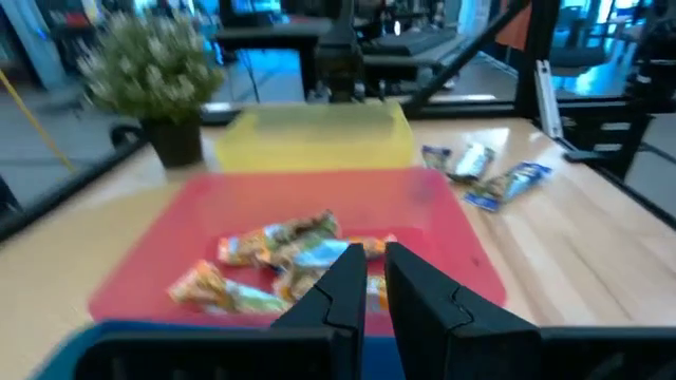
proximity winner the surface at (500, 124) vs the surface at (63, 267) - The surface at (63, 267).
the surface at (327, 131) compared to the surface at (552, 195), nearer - The surface at (552, 195).
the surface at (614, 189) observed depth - 16 in.
